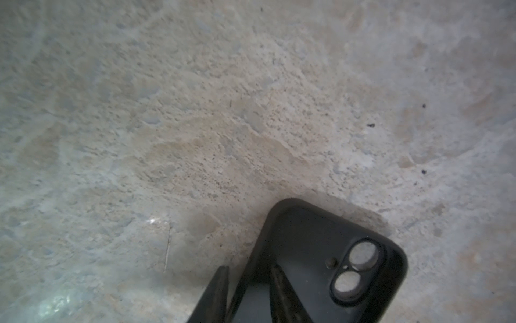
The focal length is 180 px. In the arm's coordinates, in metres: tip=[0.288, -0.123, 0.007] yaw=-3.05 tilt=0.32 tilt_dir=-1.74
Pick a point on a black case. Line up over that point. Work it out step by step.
Black case: at (307, 240)
Going straight down, the gripper lands at: (246, 274)
Offset right in the picture ≈ 0.032 m
Offset up in the picture ≈ 0.017 m
Picture right, in the arm's axes = (cos(yaw), sin(yaw)) = (cos(-3.05), sin(-3.05)) = (-0.996, -0.091)
Picture up, in the arm's axes = (-sin(yaw), cos(yaw)) = (0.091, -0.996)
Move = offset right × picture right + offset up × picture up = 0.032 × (-0.996, -0.091) + 0.017 × (0.091, -0.996) = (-0.030, -0.020) m
Target = tip + move = (0.288, -0.123) + (-0.030, -0.020) = (0.258, -0.143) m
Length of the move = √((-0.030)² + (-0.020)²) = 0.036 m
Lined up already (within 0.02 m)? 0.036 ≥ 0.02, so no
